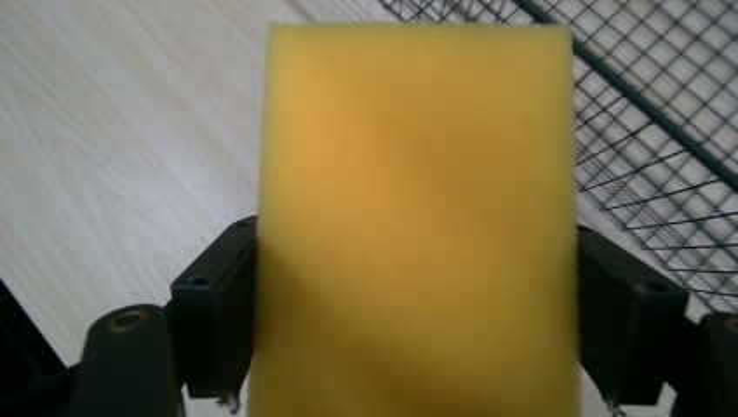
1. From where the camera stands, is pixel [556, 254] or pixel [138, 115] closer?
Pixel [556, 254].
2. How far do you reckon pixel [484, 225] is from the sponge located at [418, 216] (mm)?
Approximately 13mm.
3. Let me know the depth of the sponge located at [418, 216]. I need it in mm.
Approximately 76mm.
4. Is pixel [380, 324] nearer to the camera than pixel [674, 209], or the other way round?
Pixel [380, 324].
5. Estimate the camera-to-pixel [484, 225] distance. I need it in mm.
Approximately 76mm.
